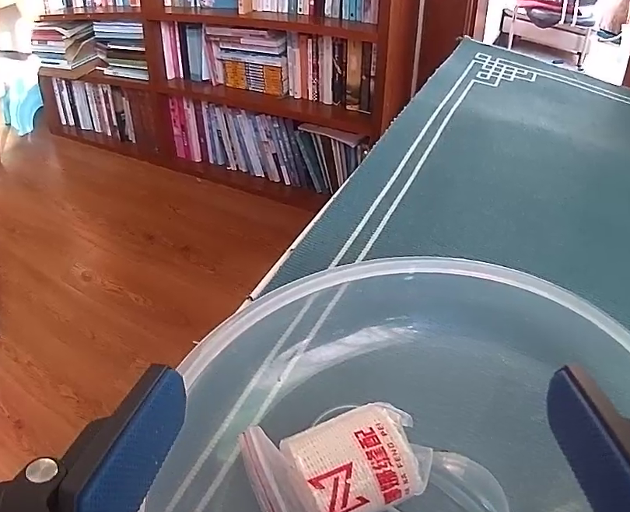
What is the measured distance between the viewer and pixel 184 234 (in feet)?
4.538

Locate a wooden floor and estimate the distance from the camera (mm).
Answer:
(64, 250), 1337 mm

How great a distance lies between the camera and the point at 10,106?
1.919m

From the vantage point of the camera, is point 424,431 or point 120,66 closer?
point 424,431

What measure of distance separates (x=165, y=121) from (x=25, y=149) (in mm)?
826

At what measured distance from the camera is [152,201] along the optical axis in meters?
1.514

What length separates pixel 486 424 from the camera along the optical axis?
187mm

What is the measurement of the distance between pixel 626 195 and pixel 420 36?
101.3 cm

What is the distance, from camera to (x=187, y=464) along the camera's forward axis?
16.6 centimetres

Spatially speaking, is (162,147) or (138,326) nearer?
(138,326)

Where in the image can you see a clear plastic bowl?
(453, 282)

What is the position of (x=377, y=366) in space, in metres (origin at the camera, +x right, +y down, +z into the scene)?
(0.028, 0.050, 0.210)

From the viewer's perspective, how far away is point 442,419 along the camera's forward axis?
191 mm

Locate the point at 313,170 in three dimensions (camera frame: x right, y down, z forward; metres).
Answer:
(-0.008, -0.257, 1.419)

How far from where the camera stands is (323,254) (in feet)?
0.895

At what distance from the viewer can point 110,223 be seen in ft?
4.688

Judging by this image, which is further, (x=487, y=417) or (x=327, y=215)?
(x=327, y=215)

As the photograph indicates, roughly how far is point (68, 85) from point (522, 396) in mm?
2037

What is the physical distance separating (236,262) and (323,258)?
1.047 metres
